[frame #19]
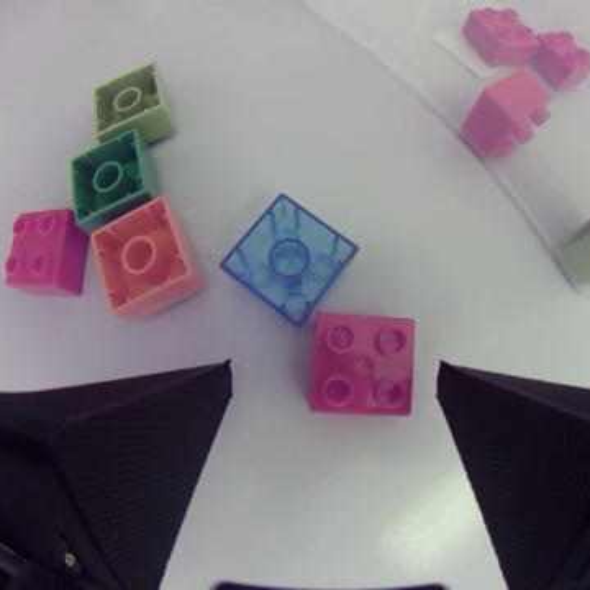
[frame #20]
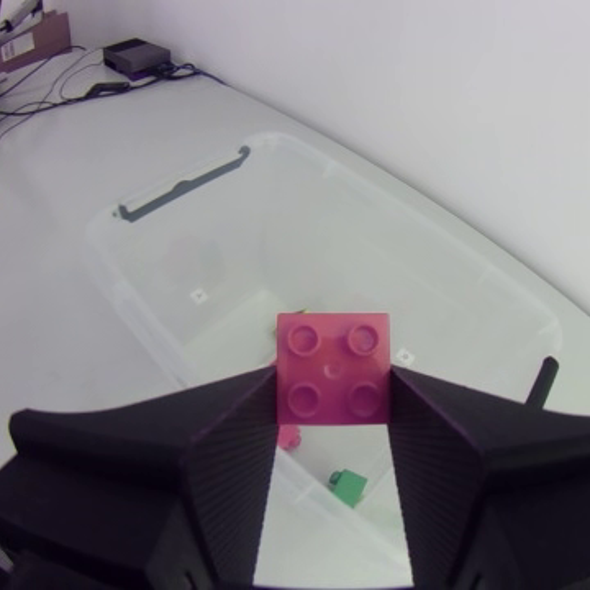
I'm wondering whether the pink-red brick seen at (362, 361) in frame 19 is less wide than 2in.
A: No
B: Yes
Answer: B
